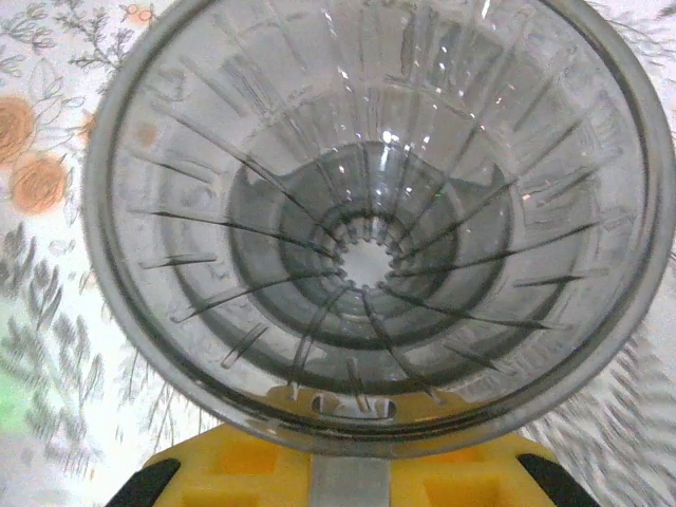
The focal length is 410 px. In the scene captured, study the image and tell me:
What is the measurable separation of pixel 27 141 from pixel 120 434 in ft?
0.477

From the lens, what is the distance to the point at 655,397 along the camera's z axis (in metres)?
0.141

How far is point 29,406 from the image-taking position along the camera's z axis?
15.9 cm

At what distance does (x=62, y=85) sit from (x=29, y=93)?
0.018 m

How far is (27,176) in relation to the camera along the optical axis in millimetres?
189

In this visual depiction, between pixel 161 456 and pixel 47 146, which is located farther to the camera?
pixel 47 146

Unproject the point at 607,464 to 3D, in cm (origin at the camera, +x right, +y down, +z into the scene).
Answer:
(8.9, 7.1, 13.6)

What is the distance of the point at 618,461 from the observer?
0.136 m

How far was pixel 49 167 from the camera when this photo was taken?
190 mm

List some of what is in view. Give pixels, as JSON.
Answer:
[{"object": "clear ribbed dripper", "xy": [369, 158]}]

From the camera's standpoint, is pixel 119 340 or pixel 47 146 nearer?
pixel 119 340

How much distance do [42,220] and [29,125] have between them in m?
0.053

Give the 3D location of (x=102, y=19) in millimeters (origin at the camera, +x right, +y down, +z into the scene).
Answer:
(-124, -122, 213)

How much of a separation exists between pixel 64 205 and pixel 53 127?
0.044 meters

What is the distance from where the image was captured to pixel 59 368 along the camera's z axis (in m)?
0.162

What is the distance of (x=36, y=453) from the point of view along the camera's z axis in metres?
0.153

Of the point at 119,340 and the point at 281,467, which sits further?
the point at 119,340

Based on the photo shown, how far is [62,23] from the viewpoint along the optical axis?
8.45 inches
